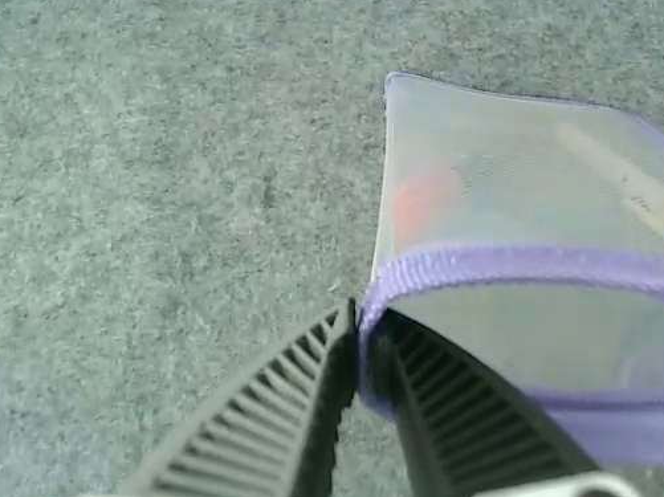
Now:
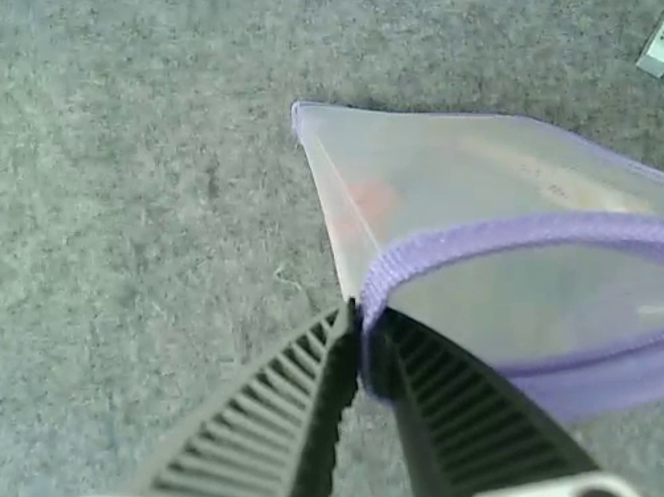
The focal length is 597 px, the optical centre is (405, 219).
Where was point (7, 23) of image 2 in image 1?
[75, 27]
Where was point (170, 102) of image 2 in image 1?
[230, 110]
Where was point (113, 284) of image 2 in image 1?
[156, 293]
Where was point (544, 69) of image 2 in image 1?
[624, 92]
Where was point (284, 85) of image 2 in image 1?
[348, 97]
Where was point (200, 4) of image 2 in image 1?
[269, 16]
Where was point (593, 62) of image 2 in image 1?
out of view
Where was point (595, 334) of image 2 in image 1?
out of view
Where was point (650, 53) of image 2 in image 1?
out of view
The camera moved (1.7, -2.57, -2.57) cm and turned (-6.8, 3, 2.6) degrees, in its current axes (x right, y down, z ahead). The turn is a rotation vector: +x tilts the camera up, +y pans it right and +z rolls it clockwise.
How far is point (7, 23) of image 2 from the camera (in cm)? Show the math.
In image 1: (75, 27)
Lens distortion: small
Without the rotation = (75, 27) rotated by (6.8, -3, -2.6) degrees = (5, -45)
Disparity in y = -45 − 23 = -68 px
Pixels from centre = -45 − 219 = -264 px
Depth = (focal length × move down − pixels from centre × move ahead) / disparity = (597 × (-2.57) − (-264) × (-2.57)) / (-68) = (-1534.29 − 678.48) / (-68) = -2212.77 / (-68) = 32.5 cm
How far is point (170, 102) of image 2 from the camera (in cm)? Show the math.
In image 1: (230, 110)
Lens distortion: small
Without the rotation = (230, 110) rotated by (6.8, -3, -2.6) degrees = (183, 41)
Disparity in y = 41 − 102 = -61 px
Pixels from centre = 41 − 219 = -178 px
Depth = (focal length × move down − pixels from centre × move ahead) / disparity = (597 × (-2.57) − (-178) × (-2.57)) / (-61) = (-1534.29 − 457.46) / (-61) = -1991.75 / (-61) = 32.7 cm
